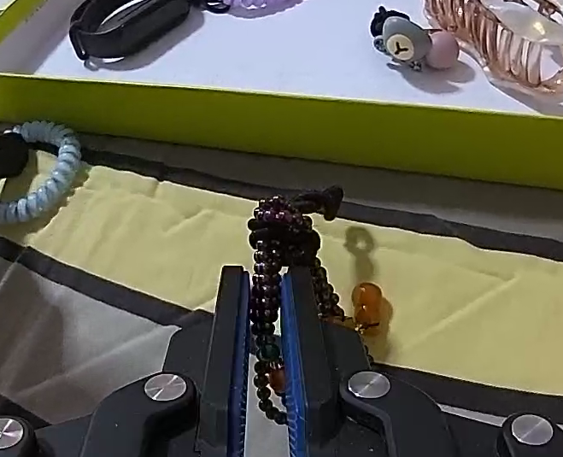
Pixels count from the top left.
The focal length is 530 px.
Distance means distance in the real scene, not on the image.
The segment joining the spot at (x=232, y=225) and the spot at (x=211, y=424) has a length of 102 mm.
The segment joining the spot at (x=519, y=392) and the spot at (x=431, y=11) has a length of 163 mm.
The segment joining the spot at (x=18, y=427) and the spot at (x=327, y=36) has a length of 204 mm.
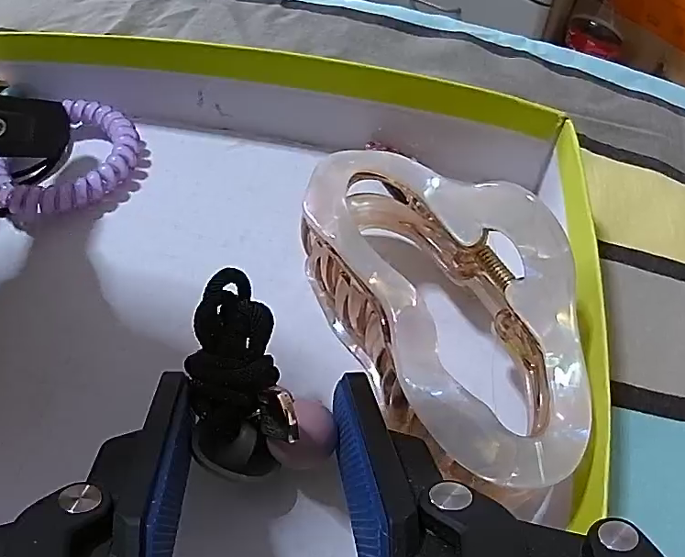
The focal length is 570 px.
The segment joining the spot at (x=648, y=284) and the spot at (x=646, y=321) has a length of 15 mm.
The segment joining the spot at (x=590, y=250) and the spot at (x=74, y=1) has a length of 262 mm.
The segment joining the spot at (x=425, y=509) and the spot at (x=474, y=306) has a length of 85 mm.
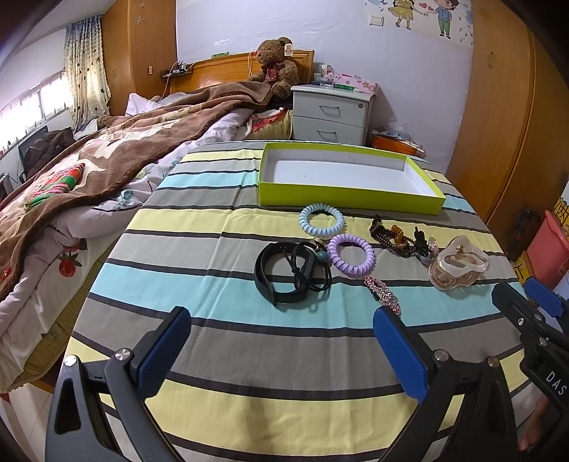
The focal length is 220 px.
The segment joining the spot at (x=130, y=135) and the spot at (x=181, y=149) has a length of 593 mm.
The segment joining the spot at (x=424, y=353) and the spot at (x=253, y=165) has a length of 359 mm.
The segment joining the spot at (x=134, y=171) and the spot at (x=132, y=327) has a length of 504 mm.
